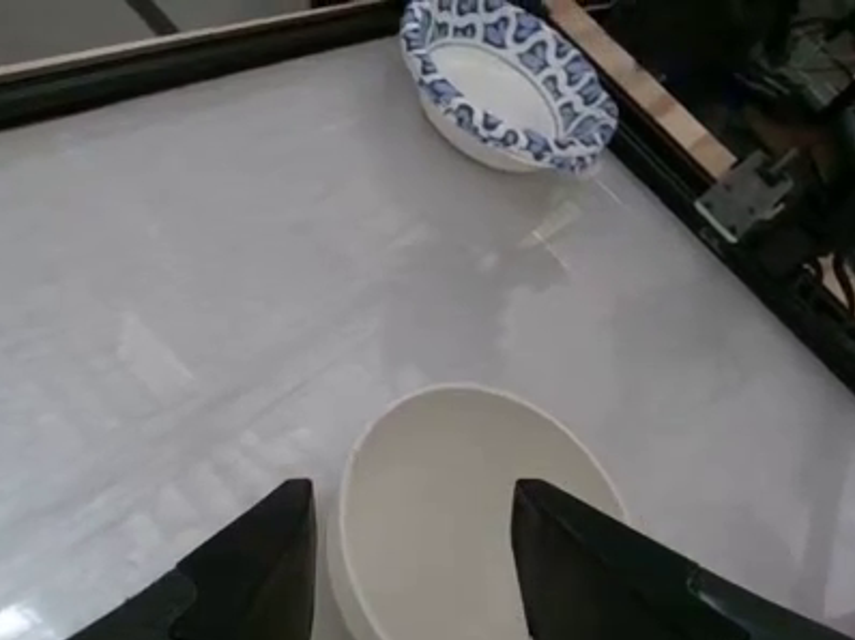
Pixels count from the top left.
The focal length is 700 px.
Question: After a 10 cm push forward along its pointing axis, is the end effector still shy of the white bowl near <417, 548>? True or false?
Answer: True.

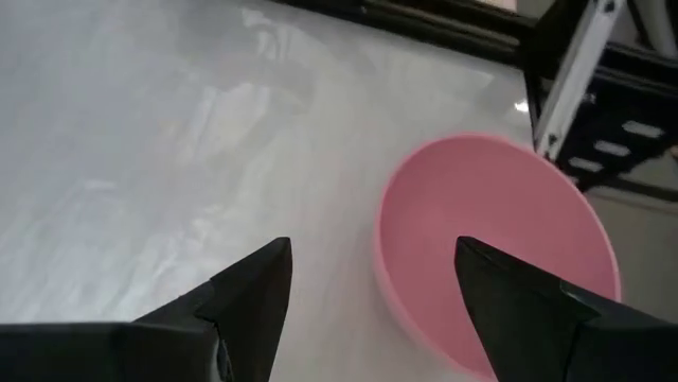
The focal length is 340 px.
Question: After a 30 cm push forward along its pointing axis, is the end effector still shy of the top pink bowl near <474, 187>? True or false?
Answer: False.

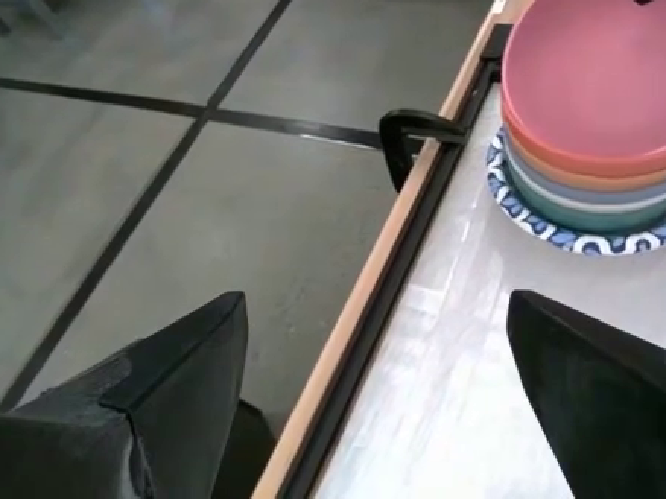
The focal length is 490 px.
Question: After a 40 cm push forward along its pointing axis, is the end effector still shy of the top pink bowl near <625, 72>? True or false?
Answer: False.

